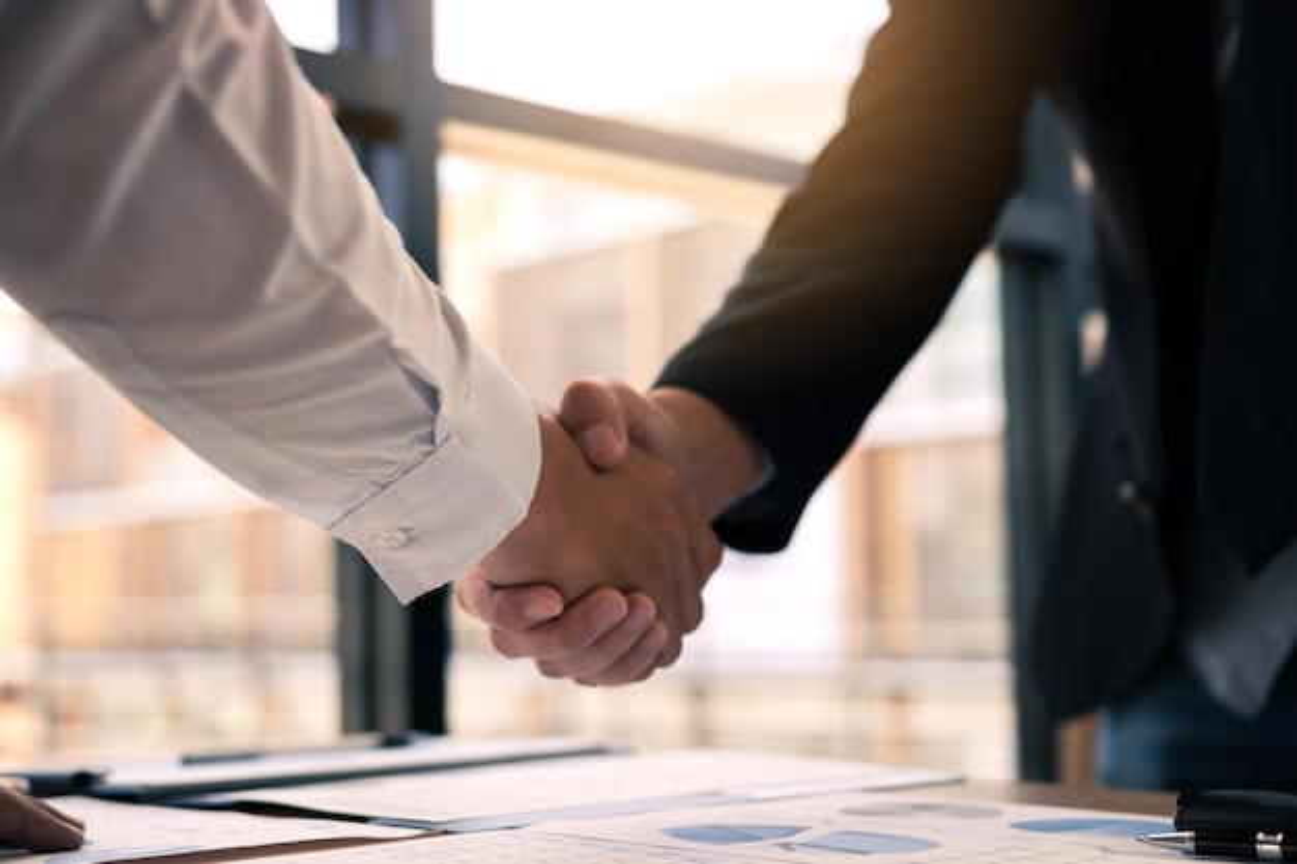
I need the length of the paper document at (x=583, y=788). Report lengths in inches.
12.3in
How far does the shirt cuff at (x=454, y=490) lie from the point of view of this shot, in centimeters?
83.2cm
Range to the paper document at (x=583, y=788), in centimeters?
92.6cm
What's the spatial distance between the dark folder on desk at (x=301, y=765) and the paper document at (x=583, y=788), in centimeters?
15.5cm
